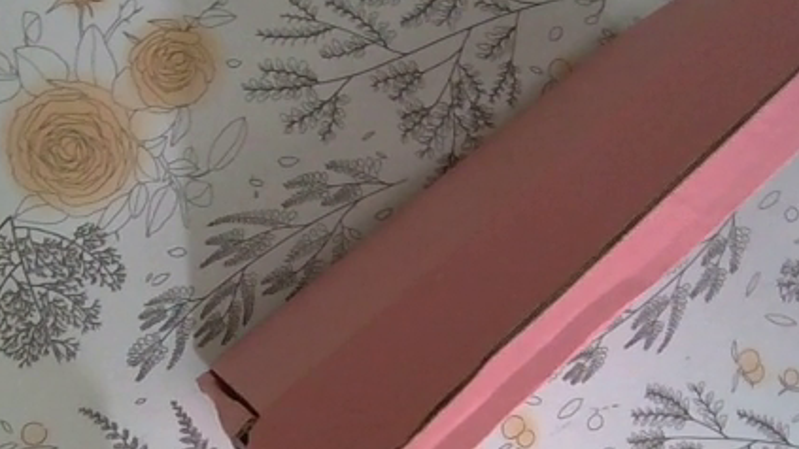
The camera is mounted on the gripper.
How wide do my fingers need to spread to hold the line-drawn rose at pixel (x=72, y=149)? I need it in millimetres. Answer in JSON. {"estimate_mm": 40}
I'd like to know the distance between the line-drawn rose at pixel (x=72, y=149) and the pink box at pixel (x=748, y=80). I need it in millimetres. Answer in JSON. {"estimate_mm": 188}
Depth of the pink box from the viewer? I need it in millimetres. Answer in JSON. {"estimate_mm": 128}
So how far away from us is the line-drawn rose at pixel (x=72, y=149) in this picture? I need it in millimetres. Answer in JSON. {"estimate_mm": 233}
